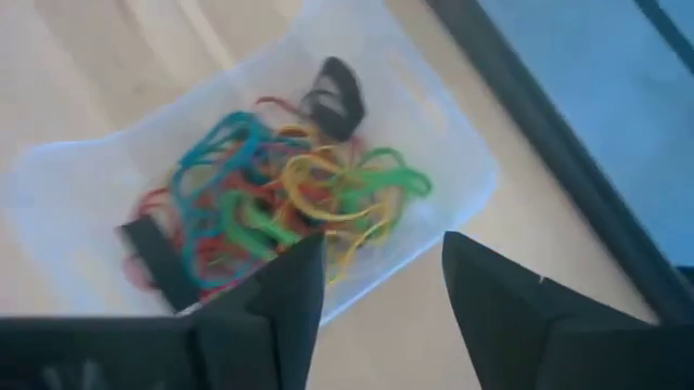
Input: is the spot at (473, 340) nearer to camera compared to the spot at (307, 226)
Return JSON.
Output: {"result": true}
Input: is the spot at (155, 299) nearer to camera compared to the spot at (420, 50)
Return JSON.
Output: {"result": true}
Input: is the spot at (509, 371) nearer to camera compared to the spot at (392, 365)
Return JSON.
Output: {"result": true}
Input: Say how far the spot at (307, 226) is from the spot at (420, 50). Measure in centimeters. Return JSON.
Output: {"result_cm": 15.9}
